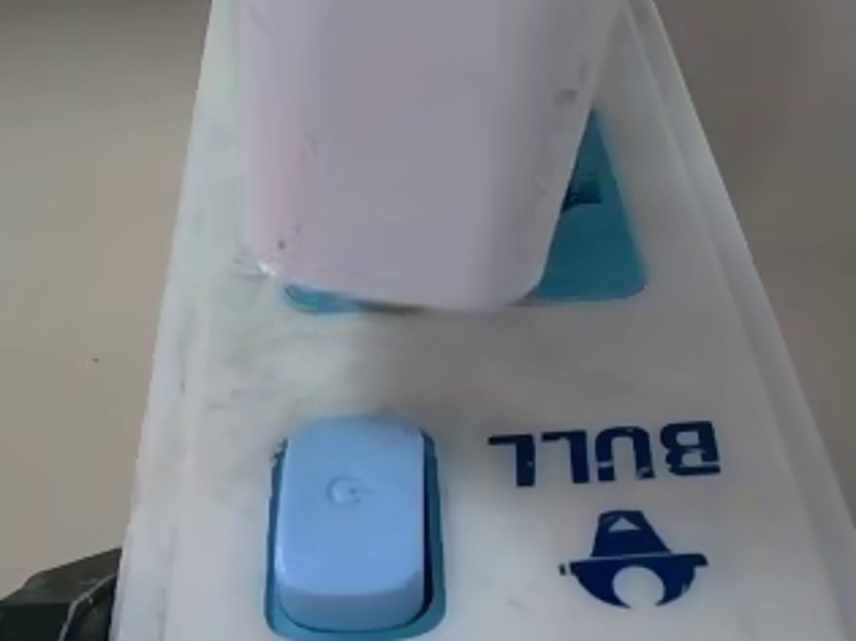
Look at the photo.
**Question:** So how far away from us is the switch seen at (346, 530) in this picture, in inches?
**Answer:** approximately 3.1 inches

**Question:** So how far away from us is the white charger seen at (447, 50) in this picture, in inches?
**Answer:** approximately 2.8 inches

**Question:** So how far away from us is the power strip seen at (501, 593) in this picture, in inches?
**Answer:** approximately 3.0 inches

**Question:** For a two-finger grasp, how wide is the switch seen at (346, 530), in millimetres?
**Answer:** approximately 11 millimetres

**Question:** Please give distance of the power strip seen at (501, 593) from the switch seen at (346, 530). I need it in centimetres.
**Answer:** approximately 1.2 centimetres

